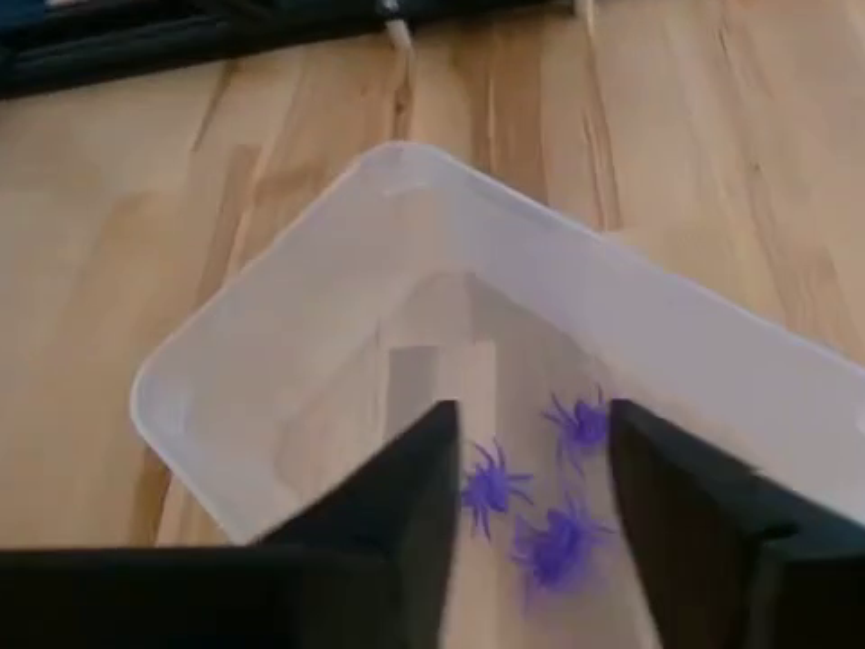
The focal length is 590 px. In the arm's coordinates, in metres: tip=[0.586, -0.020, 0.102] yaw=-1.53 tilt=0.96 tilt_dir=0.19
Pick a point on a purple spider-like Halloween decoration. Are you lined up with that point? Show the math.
Purple spider-like Halloween decoration: pixel (550, 550)
Spot straight below the gripper: (580, 543)
Gap right in the image ~ -0.010 m
Gap up in the image ~ -0.002 m
Image right, in the arm's axes = (cos(yaw), sin(yaw)) = (cos(-1.53), sin(-1.53)) = (0.041, -0.999)
Image up, in the arm's axes = (-sin(yaw), cos(yaw)) = (0.999, 0.041)
Move = gap right * image right + gap up * image up = -0.010 * (0.041, -0.999) + (-0.002) * (0.999, 0.041) = (-0.002, 0.010) m
Goal = tip + move = (0.586, -0.020) + (-0.002, 0.010) = (0.584, -0.010) m
Length of the move = sqrt((-0.002)**2 + 0.010**2) = 0.010 m
Lined up (within 0.02 m)? 0.010 < 0.02, so yes
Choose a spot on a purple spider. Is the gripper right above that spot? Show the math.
Purple spider: pixel (494, 485)
Spot straight below the gripper: (580, 543)
Gap right in the image ~ -0.028 m
Gap up in the image ~ 0.020 m
Image right, in the arm's axes = (cos(yaw), sin(yaw)) = (cos(-1.53), sin(-1.53)) = (0.041, -0.999)
Image up, in the arm's axes = (-sin(yaw), cos(yaw)) = (0.999, 0.041)
Move = gap right * image right + gap up * image up = -0.028 * (0.041, -0.999) + 0.020 * (0.999, 0.041) = (0.019, 0.029) m
Goal = tip + move = (0.586, -0.020) + (0.019, 0.029) = (0.605, 0.009) m
Length of the move = sqrt(0.019**2 + 0.029**2) = 0.035 m
Lined up (within 0.02 m)? 0.035 >= 0.02, so no
